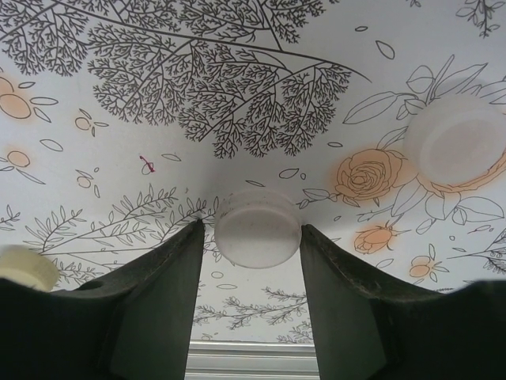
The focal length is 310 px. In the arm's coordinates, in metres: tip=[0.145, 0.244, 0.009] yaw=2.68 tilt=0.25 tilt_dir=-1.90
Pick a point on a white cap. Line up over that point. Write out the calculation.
White cap: at (257, 228)
Spot straight below the gripper: (250, 228)
Offset right in the image ~ 0.004 m
Offset up in the image ~ 0.010 m
Image right, in the arm's axes = (cos(yaw), sin(yaw)) = (cos(2.68), sin(2.68)) = (-0.895, 0.445)
Image up, in the arm's axes = (-sin(yaw), cos(yaw)) = (-0.445, -0.895)
Move = offset right * image right + offset up * image up = 0.004 * (-0.895, 0.445) + 0.010 * (-0.445, -0.895) = (-0.008, -0.007) m
Target = tip + move = (0.145, 0.244) + (-0.008, -0.007) = (0.137, 0.237) m
Length of the move = sqrt((-0.008)**2 + (-0.007)**2) = 0.011 m
Lined up to begin with (within 0.02 m)? 0.011 < 0.02, so yes
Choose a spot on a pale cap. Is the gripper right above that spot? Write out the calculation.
Pale cap: at (462, 142)
Spot straight below the gripper: (250, 228)
Offset right in the image ~ 0.076 m
Offset up in the image ~ 0.052 m
Image right, in the arm's axes = (cos(yaw), sin(yaw)) = (cos(2.68), sin(2.68)) = (-0.895, 0.445)
Image up, in the arm's axes = (-sin(yaw), cos(yaw)) = (-0.445, -0.895)
Move = offset right * image right + offset up * image up = 0.076 * (-0.895, 0.445) + 0.052 * (-0.445, -0.895) = (-0.091, -0.013) m
Target = tip + move = (0.145, 0.244) + (-0.091, -0.013) = (0.054, 0.231) m
Length of the move = sqrt((-0.091)**2 + (-0.013)**2) = 0.092 m
Lined up (within 0.02 m)? 0.092 >= 0.02, so no
